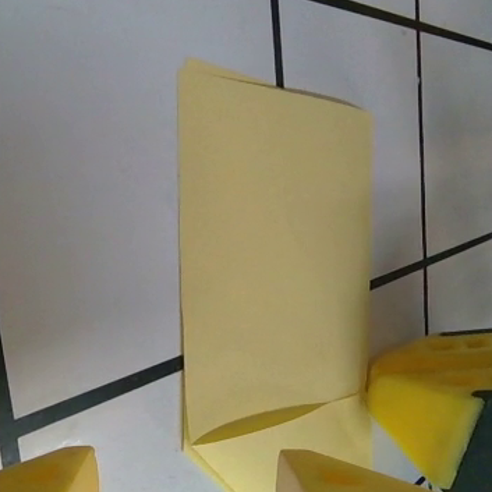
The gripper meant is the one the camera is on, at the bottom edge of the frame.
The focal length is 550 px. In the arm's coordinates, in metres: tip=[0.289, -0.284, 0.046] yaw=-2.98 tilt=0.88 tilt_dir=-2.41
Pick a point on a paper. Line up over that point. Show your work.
Paper: pixel (273, 159)
Going straight down, the gripper lands at: (67, 429)
Offset right in the image ~ 0.070 m
Offset up in the image ~ 0.066 m
Image right, in the arm's axes = (cos(yaw), sin(yaw)) = (cos(-2.98), sin(-2.98)) = (-0.987, -0.161)
Image up, in the arm's axes = (-sin(yaw), cos(yaw)) = (0.161, -0.987)
Move = offset right * image right + offset up * image up = 0.070 * (-0.987, -0.161) + 0.066 * (0.161, -0.987) = (-0.058, -0.076) m
New position = tip + move = (0.289, -0.284) + (-0.058, -0.076) = (0.231, -0.360) m
Distance to move = sqrt((-0.058)**2 + (-0.076)**2) = 0.096 m
Lined up to begin with (within 0.02 m)? 0.096 >= 0.02, so no
